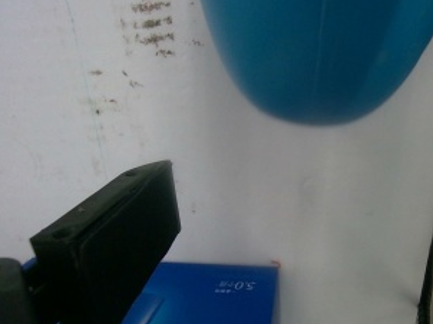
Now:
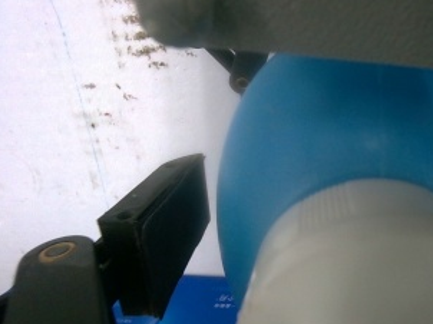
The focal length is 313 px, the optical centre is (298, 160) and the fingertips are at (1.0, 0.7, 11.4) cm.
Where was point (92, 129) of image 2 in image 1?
[96, 116]
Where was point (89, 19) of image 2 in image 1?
[98, 6]
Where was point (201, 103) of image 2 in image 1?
[206, 92]
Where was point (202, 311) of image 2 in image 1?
[202, 298]
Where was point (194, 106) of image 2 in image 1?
[199, 95]
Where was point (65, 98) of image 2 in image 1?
[70, 84]
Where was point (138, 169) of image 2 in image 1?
[141, 156]
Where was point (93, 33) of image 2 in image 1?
[102, 20]
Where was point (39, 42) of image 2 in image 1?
[47, 28]
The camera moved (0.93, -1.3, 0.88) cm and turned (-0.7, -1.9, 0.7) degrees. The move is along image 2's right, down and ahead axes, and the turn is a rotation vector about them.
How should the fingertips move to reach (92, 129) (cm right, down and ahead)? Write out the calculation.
Same point in image 1: (96, 116)
Lens distortion: small
Without the rotation = (96, 116) rotated by (0.7, 1.9, -0.7) degrees = (110, 115)
Disparity in x = 110 - 92 = 18 px
Pixels from centre = 110 - 298 = -188 px
Depth = (focal length * move right - pixels from centre * move ahead) / disparity = (313 * 0.93 - (-188) * 0.88) / 18 = (291.09 - (-165.44)) / 18 = 456.53 / 18 = 25.4 cm
Right of the camera ≈ -17.0 cm
Down from the camera ≈ -2.5 cm
From the fingertips = (right, down, depth) - fingertips = (-17.0, -2.5, 25.4) - (1.0, 0.7, 11.4) = (-18.0, -3.2, 14.0) cm
Is that point where the fingertips would close? no
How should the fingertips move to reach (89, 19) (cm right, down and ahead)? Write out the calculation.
Same point in image 1: (98, 6)
Lens distortion: small
Without the rotation = (98, 6) rotated by (0.7, 1.9, -0.7) degrees = (109, 7)
Disparity in x = 109 - 89 = 20 px
Pixels from centre = 109 - 298 = -189 px
Depth = (focal length * move right - pixels from centre * move ahead) / disparity = (313 * 0.93 - (-189) * 0.88) / 20 = (291.09 - (-166.32)) / 20 = 457.41 / 20 = 22.9 cm
Right of the camera ≈ -15.5 cm
Down from the camera ≈ -10.5 cm
From the fingertips = (right, down, depth) - fingertips = (-15.5, -10.5, 22.9) - (1.0, 0.7, 11.4) = (-16.5, -11.2, 11.5) cm
Is that point where the fingertips would close? no
